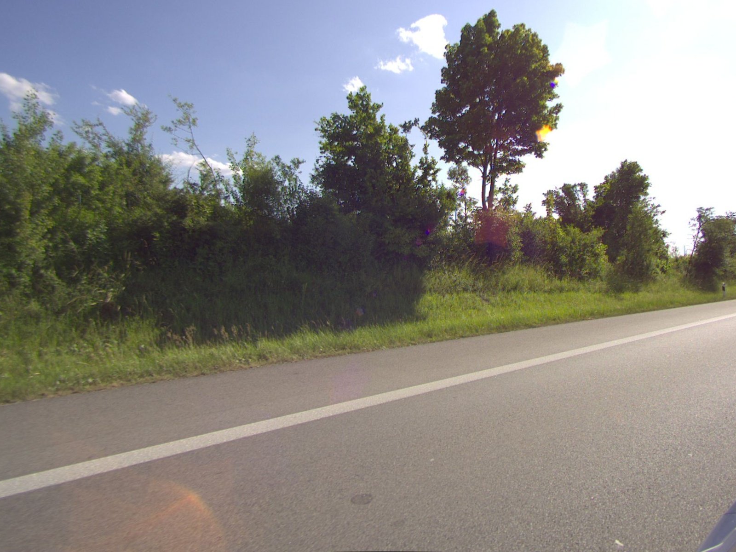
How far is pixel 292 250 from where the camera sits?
1315cm

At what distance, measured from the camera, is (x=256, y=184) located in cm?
1250

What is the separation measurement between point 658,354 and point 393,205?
32.3 ft

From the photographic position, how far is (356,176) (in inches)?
743

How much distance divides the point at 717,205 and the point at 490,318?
3788 cm

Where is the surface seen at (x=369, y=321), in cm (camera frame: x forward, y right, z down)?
(1176, 5, 113)

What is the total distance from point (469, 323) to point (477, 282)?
17.9 ft

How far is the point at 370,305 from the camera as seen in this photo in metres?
12.7

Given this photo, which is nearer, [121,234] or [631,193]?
[121,234]

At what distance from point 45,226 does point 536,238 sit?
18911 millimetres

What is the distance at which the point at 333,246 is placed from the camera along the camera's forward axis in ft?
45.4

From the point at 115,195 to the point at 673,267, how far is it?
3837cm

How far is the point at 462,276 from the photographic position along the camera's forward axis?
16.6 m

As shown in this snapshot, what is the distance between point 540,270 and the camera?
19604 millimetres

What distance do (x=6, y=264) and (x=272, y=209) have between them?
5855 millimetres

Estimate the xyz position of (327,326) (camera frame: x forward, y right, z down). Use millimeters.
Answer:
(10845, -945, 1152)

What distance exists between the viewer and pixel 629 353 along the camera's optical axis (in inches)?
320

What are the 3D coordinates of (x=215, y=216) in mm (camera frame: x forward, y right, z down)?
(12111, -3958, -1496)

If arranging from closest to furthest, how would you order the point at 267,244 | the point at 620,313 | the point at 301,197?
1. the point at 267,244
2. the point at 301,197
3. the point at 620,313

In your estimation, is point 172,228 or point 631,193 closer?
point 172,228

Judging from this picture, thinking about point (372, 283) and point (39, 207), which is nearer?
point (39, 207)

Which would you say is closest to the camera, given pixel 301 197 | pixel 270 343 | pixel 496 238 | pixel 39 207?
pixel 270 343

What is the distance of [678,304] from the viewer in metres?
20.1
